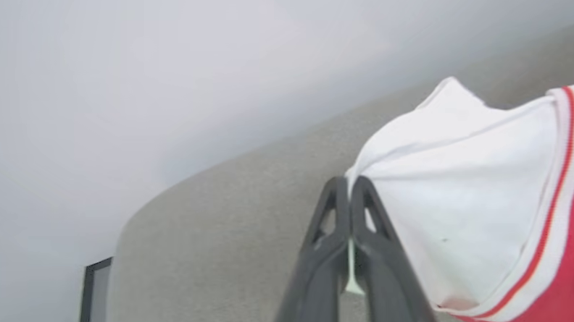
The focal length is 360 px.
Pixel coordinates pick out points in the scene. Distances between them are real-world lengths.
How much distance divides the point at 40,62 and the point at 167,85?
13.5 cm

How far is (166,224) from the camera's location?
1.381ft

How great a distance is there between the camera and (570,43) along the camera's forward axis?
37.8 centimetres

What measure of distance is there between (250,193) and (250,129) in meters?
0.213

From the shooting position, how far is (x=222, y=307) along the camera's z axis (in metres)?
0.335

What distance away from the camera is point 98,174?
2.009 ft

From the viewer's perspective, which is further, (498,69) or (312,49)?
(312,49)

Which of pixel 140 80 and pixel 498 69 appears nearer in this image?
pixel 498 69

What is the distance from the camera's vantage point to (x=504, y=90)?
1.223ft

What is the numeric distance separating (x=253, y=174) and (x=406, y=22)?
0.297 meters

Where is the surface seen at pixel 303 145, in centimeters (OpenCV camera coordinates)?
(2.0, -1.8, 42.1)

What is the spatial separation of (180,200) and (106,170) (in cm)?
23.5

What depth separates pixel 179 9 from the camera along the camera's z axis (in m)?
0.414

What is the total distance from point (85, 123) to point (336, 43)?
0.359 metres

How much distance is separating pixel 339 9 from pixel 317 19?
0.104 ft

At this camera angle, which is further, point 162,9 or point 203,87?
point 203,87

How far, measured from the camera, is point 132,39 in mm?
438

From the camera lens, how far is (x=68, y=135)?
53.7 cm

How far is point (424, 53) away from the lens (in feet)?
1.711

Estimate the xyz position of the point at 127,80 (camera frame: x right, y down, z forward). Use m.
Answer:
(-0.201, -0.103, 0.484)

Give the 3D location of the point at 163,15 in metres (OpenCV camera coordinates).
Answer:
(-0.138, -0.165, 0.418)
